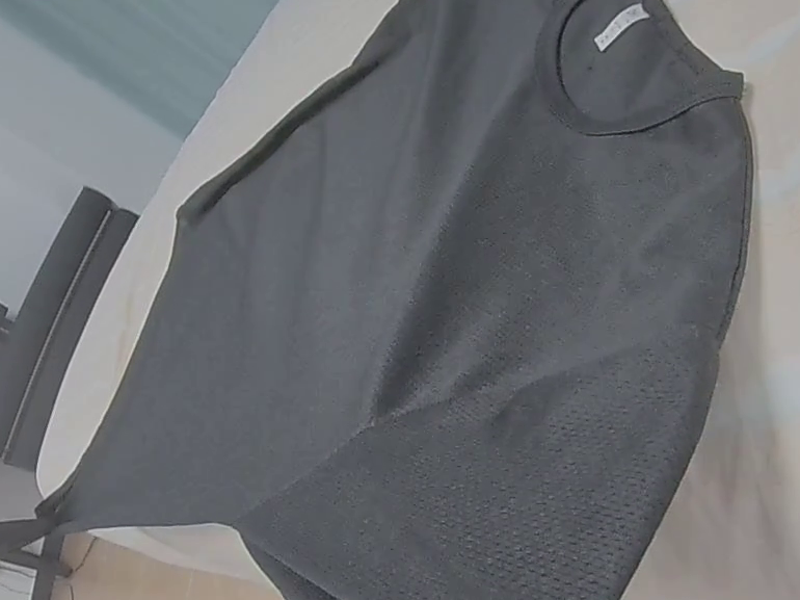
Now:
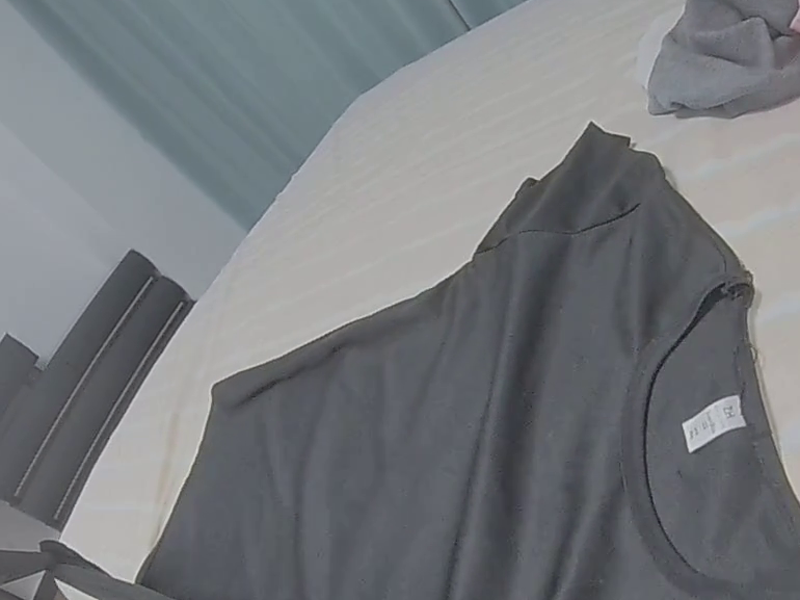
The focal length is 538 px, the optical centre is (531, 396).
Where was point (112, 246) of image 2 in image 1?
[67, 188]
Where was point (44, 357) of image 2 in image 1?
[13, 307]
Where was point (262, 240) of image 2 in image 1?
[205, 127]
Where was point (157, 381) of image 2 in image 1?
[116, 278]
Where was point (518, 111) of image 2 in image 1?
out of view
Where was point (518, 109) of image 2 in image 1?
out of view
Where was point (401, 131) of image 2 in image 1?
out of view
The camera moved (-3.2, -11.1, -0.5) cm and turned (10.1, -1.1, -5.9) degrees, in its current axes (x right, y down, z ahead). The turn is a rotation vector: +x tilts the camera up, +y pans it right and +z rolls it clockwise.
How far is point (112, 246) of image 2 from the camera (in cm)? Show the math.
In image 1: (67, 188)
Lens distortion: too large to triangulate
Estimated depth ≈ 195.2 cm
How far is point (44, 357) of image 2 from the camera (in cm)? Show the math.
In image 1: (13, 307)
Lens distortion: too large to triangulate
Estimated depth ≈ 175.4 cm
